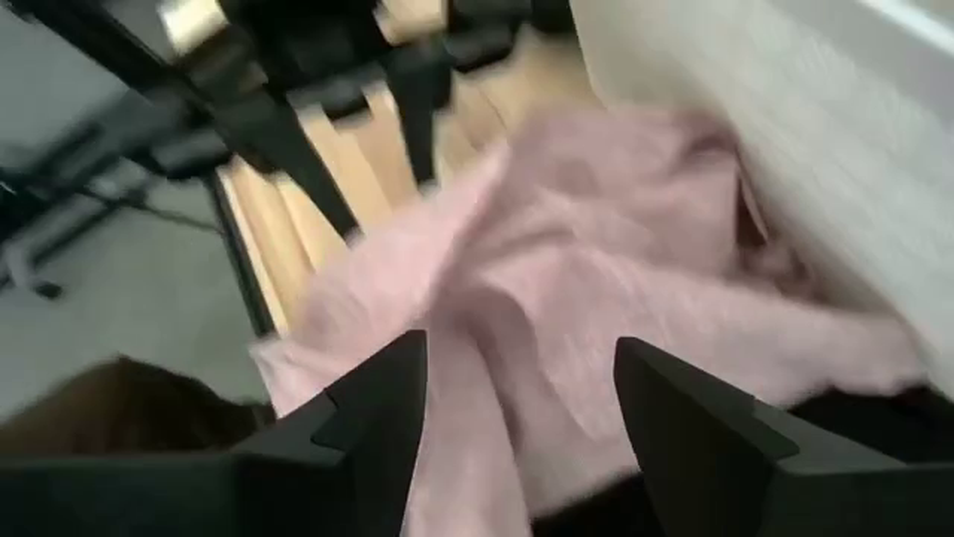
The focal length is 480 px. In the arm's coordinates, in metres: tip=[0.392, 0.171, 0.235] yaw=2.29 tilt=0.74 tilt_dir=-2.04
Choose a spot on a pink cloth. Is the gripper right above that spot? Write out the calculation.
Pink cloth: at (596, 284)
Where the gripper would land: (581, 390)
Error right in the image ≈ 0.011 m
Error up in the image ≈ 0.041 m
Image right, in the arm's axes = (cos(yaw), sin(yaw)) = (cos(2.29), sin(2.29)) = (-0.659, 0.752)
Image up, in the arm's axes = (-sin(yaw), cos(yaw)) = (-0.752, -0.659)
Move = error right · image right + error up · image up = 0.011 · (-0.659, 0.752) + 0.041 · (-0.752, -0.659) = (-0.038, -0.019) m
Goal = tip + move = (0.392, 0.171) + (-0.038, -0.019) = (0.354, 0.152) m
Distance to move = √((-0.038)² + (-0.019)²) = 0.042 m
Lined up (within 0.02 m)? 0.042 ≥ 0.02, so no
